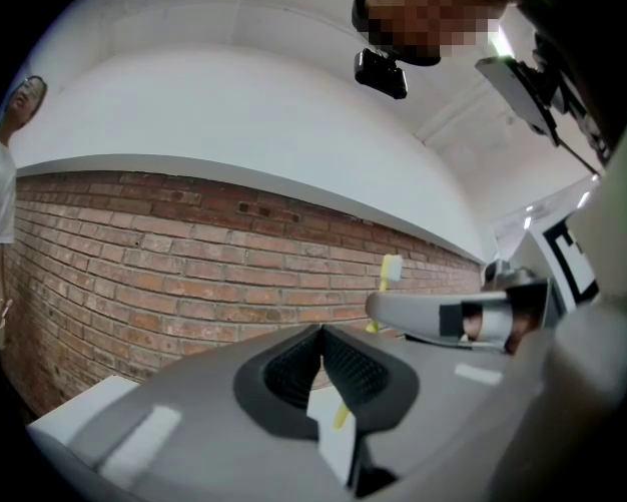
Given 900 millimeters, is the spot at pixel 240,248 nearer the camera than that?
yes
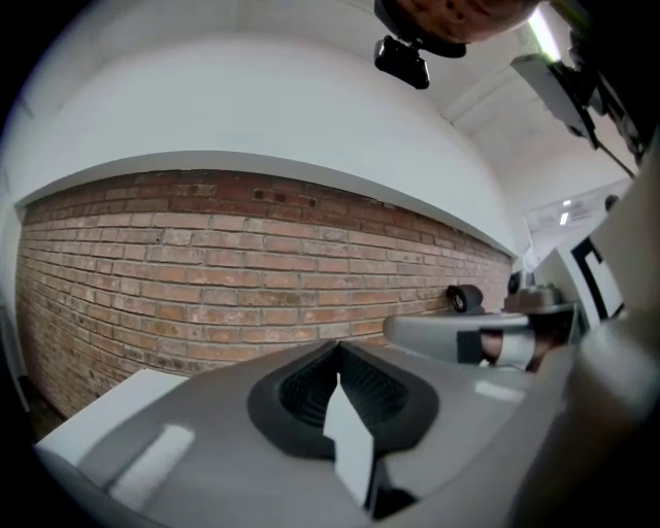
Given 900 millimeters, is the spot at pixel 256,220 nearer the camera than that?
yes
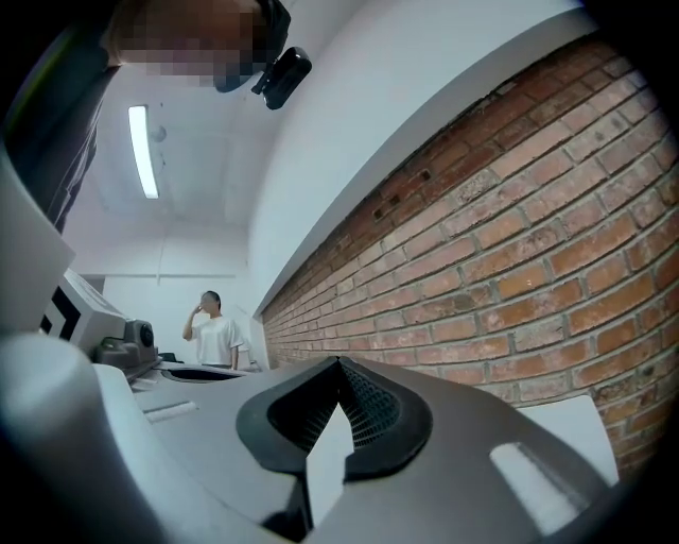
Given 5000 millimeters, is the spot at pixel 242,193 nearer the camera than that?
yes
